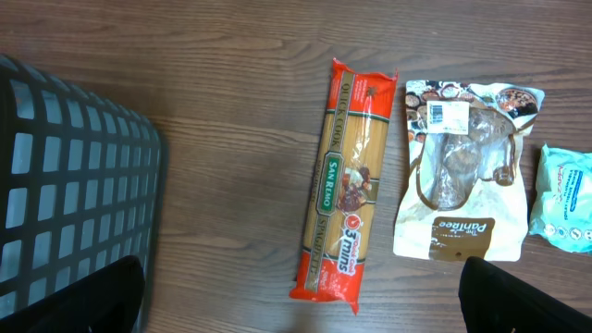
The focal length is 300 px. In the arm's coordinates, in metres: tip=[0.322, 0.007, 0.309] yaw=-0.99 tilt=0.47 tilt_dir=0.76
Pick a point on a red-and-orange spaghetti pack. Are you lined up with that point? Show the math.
Red-and-orange spaghetti pack: pixel (346, 181)
Going straight down, the gripper lands at: (317, 194)
Error right in the picture ≈ 0.036 m
Error up in the picture ≈ 0.017 m
Picture right, in the arm's axes = (cos(yaw), sin(yaw)) = (cos(-0.99), sin(-0.99)) = (0.549, -0.836)
Picture up, in the arm's axes = (-sin(yaw), cos(yaw)) = (0.836, 0.549)
Move = error right × picture right + error up × picture up = 0.036 × (0.549, -0.836) + 0.017 × (0.836, 0.549) = (0.034, -0.021) m
Goal = tip + move = (0.322, 0.007) + (0.034, -0.021) = (0.356, -0.014) m
Length of the move = √(0.034² + (-0.021)²) = 0.040 m
Lined up (within 0.02 m)? 0.040 ≥ 0.02, so no
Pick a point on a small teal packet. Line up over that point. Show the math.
Small teal packet: pixel (561, 209)
Going straight down, the gripper lands at: (317, 194)
Error right in the picture ≈ 0.293 m
Error up in the picture ≈ -0.011 m
Picture right, in the arm's axes = (cos(yaw), sin(yaw)) = (cos(-0.99), sin(-0.99)) = (0.549, -0.836)
Picture up, in the arm's axes = (-sin(yaw), cos(yaw)) = (0.836, 0.549)
Move = error right × picture right + error up × picture up = 0.293 × (0.549, -0.836) + (-0.011) × (0.836, 0.549) = (0.152, -0.251) m
Goal = tip + move = (0.322, 0.007) + (0.152, -0.251) = (0.474, -0.244) m
Length of the move = √(0.152² + (-0.251)²) = 0.293 m
Lined up already (within 0.02 m)? 0.293 ≥ 0.02, so no
